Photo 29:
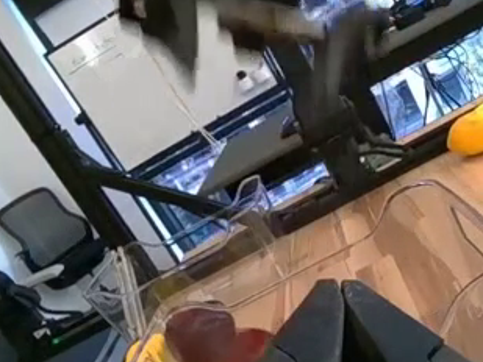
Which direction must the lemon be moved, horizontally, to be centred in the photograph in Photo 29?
left
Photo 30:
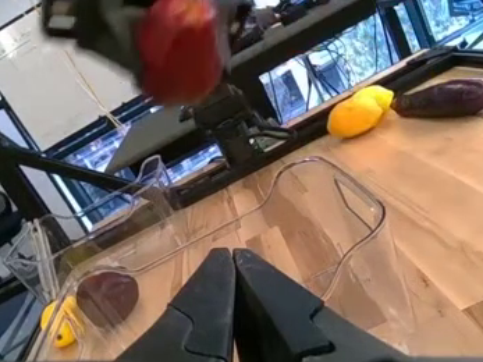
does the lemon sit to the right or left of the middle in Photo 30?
right
